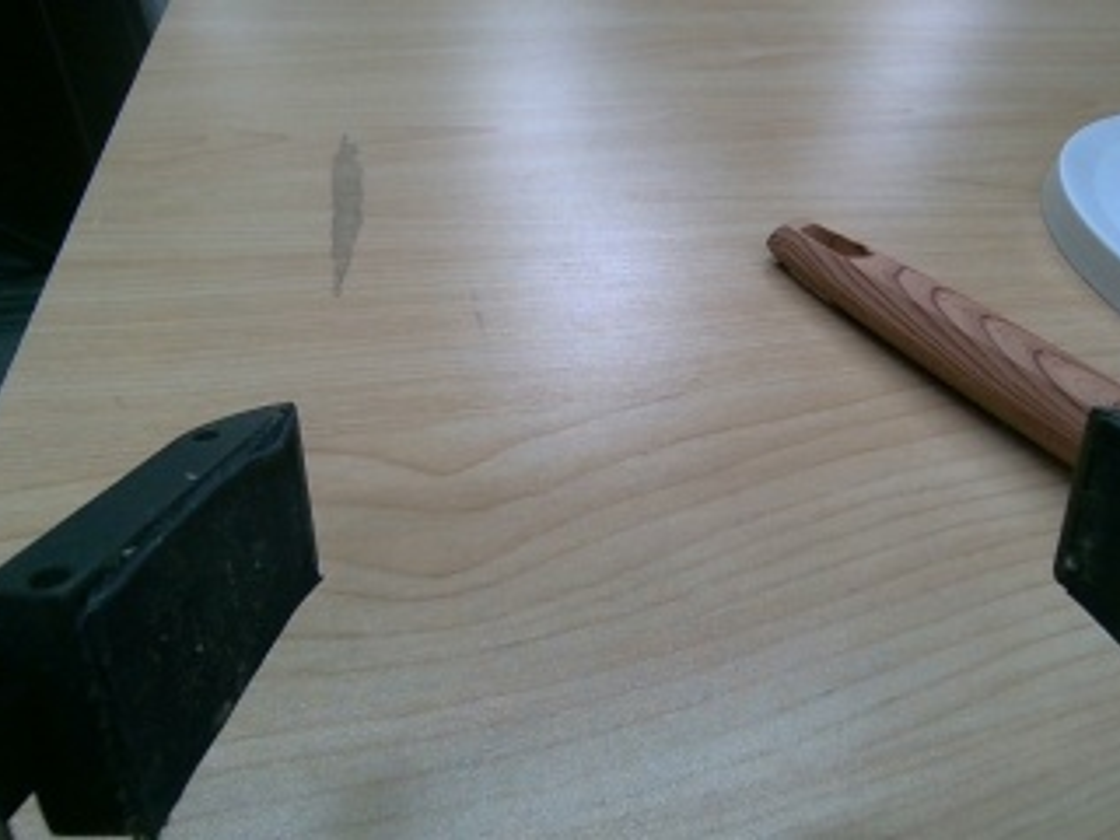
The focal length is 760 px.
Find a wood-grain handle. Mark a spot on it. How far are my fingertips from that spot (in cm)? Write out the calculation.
Where the fingertips would meet: at (673, 433), depth ~ 11.2 cm
Wood-grain handle: at (1016, 376), depth ~ 17.2 cm
Forward = object depth - fingertip depth = 17.2 - 11.2 = 6.0 cm
Right of the fingertips ~ 8.3 cm
Down from the fingertips ~ -1.2 cm
Straight-line distance = sqrt(forward**2 + right**2 + down**2) = sqrt(6.0**2 + 8.3**2 + (-1.2)**2) = 10.3 cm
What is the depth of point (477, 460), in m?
0.16
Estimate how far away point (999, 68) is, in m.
0.36
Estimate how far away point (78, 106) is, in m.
1.04
